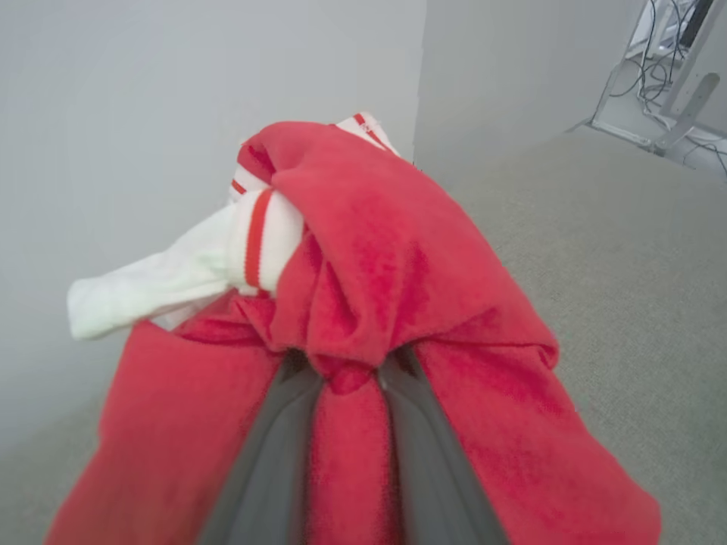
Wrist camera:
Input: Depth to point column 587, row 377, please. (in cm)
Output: 30.5
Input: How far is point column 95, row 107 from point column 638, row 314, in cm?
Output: 51.9
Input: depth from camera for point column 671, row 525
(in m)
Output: 0.236
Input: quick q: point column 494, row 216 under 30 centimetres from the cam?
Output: no
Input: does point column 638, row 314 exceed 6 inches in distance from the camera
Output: yes
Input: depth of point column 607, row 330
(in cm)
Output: 33.9
